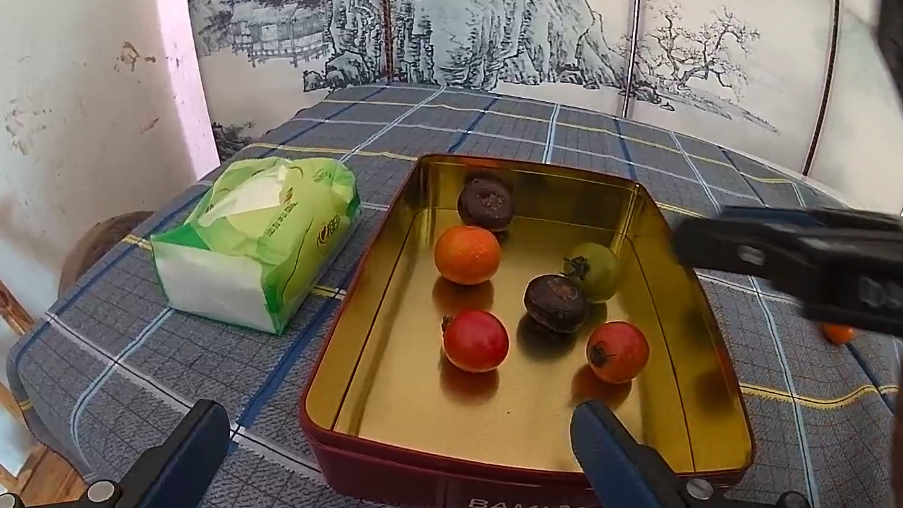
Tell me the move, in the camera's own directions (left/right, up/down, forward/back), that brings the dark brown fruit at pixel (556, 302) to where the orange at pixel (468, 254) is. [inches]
left by 1.7 in, up by 1.0 in and forward by 0.9 in
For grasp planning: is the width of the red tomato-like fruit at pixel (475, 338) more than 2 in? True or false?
false
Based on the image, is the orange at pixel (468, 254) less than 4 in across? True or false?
true
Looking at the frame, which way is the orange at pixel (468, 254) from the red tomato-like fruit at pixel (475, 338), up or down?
up
